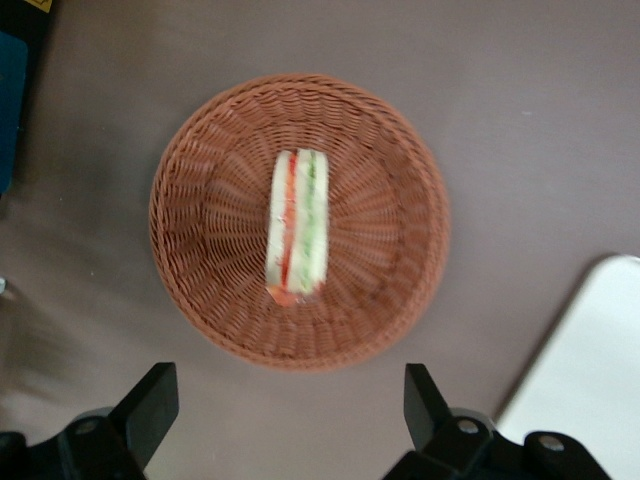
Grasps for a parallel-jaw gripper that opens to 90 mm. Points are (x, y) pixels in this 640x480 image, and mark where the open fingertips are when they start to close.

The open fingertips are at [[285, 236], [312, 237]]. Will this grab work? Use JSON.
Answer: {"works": false, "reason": "too_narrow"}

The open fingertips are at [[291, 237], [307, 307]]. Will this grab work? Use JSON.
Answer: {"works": false, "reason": "slips"}

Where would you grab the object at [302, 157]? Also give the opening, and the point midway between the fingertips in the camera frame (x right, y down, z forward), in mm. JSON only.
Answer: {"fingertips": [[263, 233], [335, 239]], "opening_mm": 65, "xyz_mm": [-21, -8, 343]}

